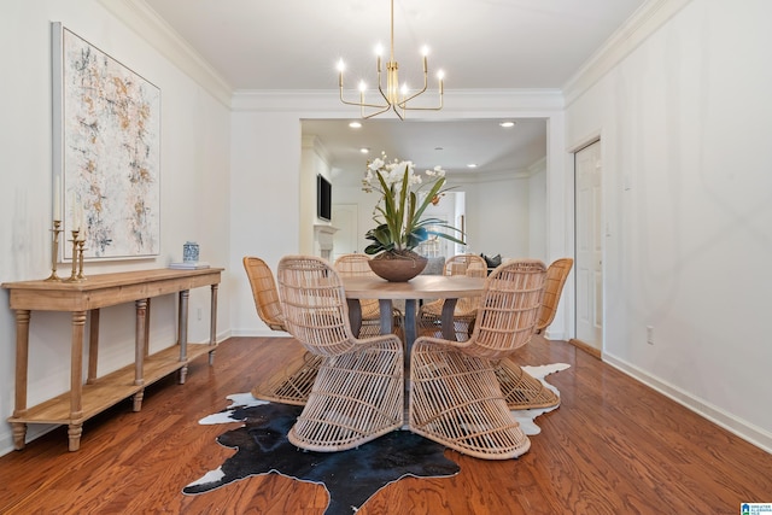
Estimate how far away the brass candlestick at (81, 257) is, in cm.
195.3
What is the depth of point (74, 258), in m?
1.946
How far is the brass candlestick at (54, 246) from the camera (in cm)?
194.4
